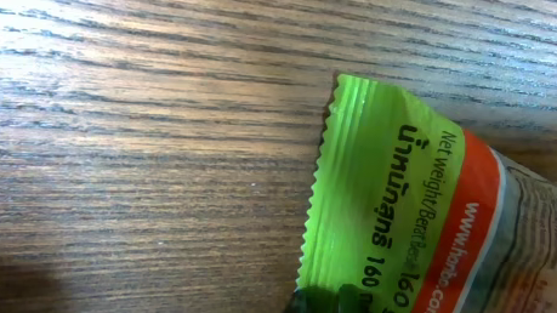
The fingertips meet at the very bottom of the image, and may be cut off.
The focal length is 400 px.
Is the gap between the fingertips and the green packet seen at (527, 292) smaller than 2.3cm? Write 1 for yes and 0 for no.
0
